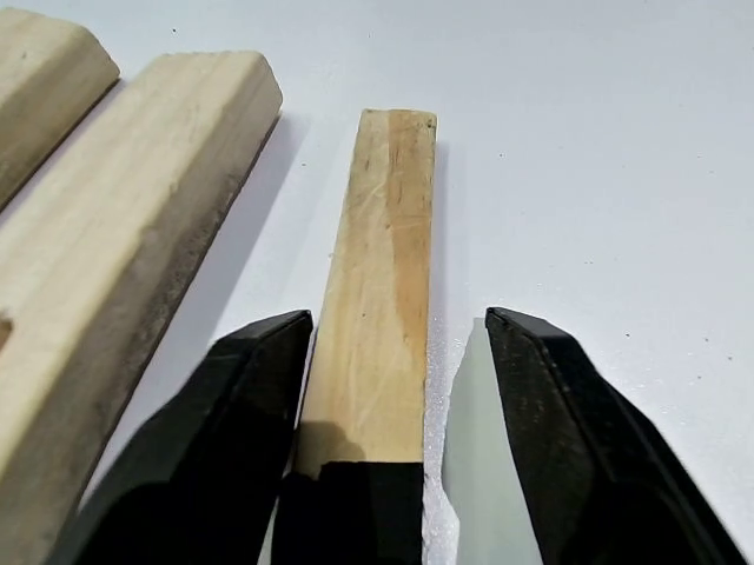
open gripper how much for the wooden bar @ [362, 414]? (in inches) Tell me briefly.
Measured across, the wooden bar @ [362, 414] comes to 1.0 inches.

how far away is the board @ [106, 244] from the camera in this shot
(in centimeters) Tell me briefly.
Along the camera's viewing axis, the board @ [106, 244] is 8.3 centimeters out.

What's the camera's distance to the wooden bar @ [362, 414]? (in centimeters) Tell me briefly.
The distance between the lens and the wooden bar @ [362, 414] is 7.7 centimeters.

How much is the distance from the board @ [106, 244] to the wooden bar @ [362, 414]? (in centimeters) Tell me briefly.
The board @ [106, 244] and the wooden bar @ [362, 414] sit about 7.1 centimeters from each other.

